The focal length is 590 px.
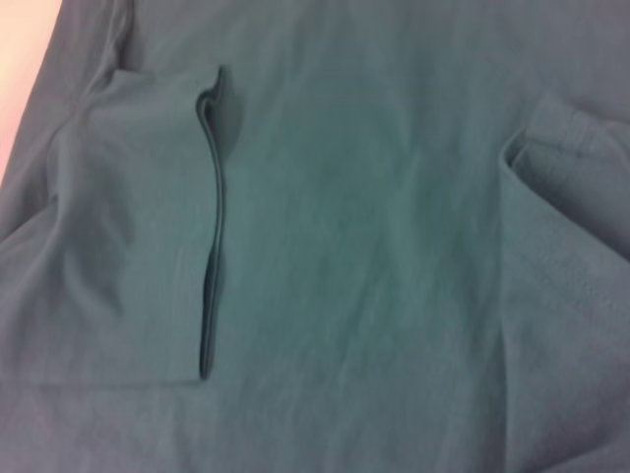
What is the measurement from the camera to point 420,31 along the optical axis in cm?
29.3

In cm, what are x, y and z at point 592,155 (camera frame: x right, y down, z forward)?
(10.4, -3.2, 23.1)

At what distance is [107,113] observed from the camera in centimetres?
36.5

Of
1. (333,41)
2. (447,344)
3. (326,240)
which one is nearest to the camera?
(447,344)

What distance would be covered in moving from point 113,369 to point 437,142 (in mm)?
187

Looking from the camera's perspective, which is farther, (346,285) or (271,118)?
(271,118)

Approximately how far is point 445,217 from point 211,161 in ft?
0.43

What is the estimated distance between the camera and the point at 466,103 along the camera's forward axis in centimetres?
26.6

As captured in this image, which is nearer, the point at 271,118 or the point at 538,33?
the point at 538,33

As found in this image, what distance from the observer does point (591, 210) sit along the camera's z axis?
0.22 meters

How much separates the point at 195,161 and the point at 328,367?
0.450ft

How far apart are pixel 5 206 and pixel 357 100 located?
0.752ft

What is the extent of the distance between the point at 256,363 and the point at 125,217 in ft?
0.40

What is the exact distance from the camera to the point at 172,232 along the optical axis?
0.31 meters

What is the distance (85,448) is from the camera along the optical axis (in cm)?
28.1

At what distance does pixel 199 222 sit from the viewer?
0.30 metres

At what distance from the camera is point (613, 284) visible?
21.0 centimetres

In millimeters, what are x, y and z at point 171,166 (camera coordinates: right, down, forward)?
(-81, -40, 325)

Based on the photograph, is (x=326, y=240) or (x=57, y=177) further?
(x=57, y=177)

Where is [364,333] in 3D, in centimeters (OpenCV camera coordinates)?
(1.8, 3.9, 24.5)

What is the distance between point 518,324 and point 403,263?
0.05 m

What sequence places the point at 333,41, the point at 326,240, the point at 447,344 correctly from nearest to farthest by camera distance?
the point at 447,344 < the point at 326,240 < the point at 333,41

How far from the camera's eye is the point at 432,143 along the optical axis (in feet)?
0.87
